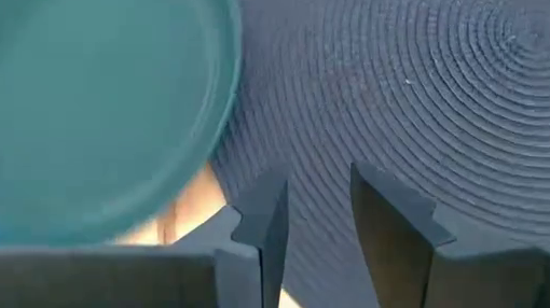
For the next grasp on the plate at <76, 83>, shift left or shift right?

Left

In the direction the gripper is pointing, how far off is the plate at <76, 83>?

9.7 cm

